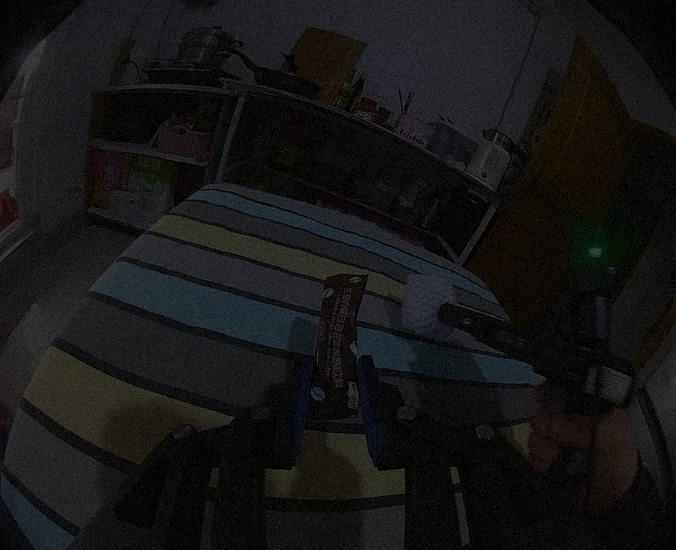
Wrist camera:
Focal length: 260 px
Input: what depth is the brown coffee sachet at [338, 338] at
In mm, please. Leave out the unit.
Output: 129
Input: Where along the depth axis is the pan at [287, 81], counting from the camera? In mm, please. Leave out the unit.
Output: 688
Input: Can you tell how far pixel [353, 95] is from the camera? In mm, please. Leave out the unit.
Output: 921
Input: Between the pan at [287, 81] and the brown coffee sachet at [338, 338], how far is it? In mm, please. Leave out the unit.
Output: 992
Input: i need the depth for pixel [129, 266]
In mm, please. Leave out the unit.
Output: 171
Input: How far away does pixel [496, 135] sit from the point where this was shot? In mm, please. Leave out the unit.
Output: 700
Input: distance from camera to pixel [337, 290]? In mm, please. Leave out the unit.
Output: 149
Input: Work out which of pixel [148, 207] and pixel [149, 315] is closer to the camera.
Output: pixel [149, 315]
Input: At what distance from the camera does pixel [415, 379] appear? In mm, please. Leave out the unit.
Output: 210
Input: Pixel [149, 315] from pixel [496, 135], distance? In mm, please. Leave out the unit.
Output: 1113
